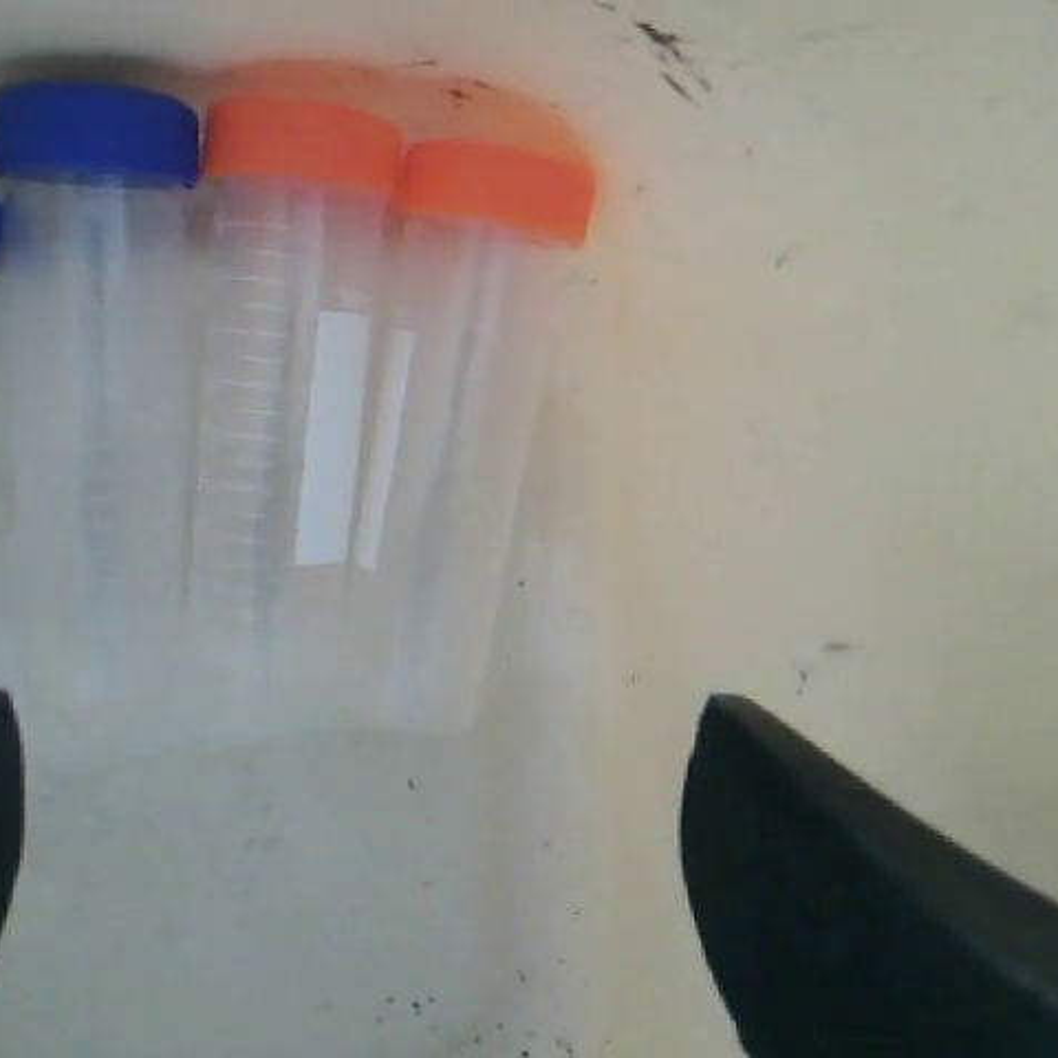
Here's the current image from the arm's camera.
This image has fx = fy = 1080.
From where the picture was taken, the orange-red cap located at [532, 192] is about 19.0 centimeters away.
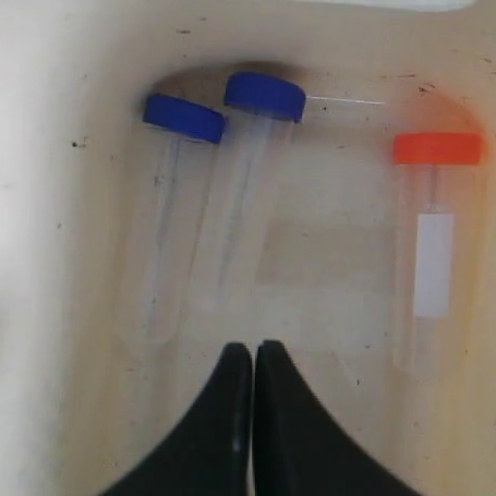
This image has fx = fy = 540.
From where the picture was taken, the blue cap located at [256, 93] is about 21.3 centimeters away.
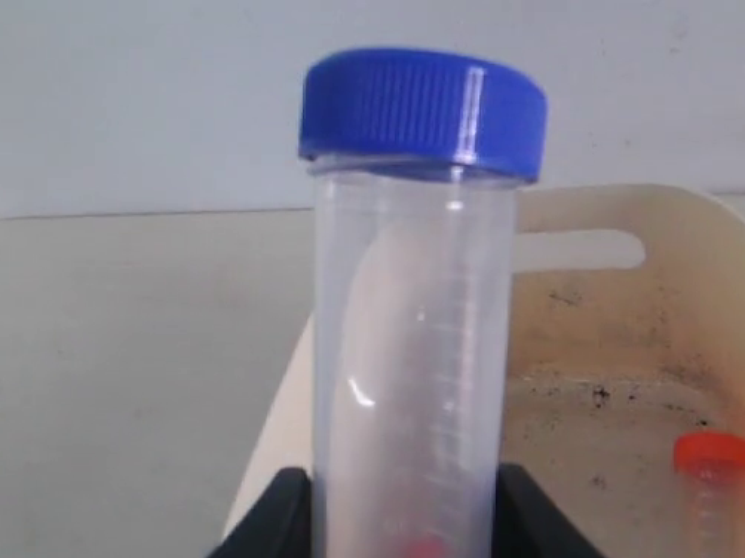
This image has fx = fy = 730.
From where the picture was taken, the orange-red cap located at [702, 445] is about 34.3 centimeters away.
